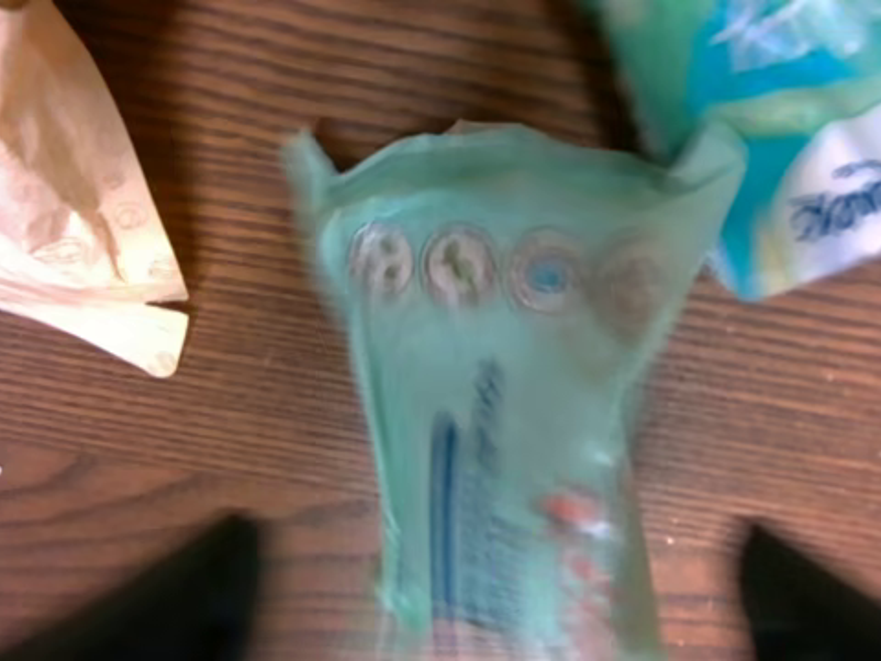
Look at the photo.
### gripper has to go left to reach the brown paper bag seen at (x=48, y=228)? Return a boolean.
True

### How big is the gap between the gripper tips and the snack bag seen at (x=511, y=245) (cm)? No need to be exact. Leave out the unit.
5

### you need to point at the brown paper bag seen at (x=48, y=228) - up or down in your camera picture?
up

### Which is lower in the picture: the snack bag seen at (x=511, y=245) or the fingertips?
The fingertips

